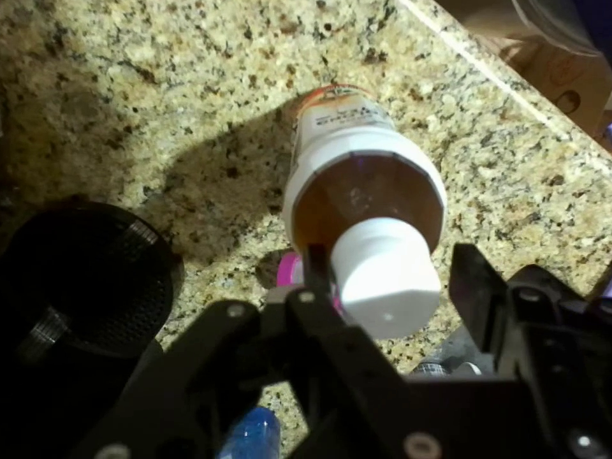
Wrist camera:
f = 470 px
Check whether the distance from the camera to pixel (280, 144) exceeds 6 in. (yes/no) yes
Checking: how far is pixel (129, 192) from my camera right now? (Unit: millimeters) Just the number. 346
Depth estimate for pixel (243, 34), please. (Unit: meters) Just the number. 0.298
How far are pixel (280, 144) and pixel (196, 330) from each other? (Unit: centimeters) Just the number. 23.2
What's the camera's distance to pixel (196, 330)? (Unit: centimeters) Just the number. 11.0
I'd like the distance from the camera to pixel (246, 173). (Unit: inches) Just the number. 13.3
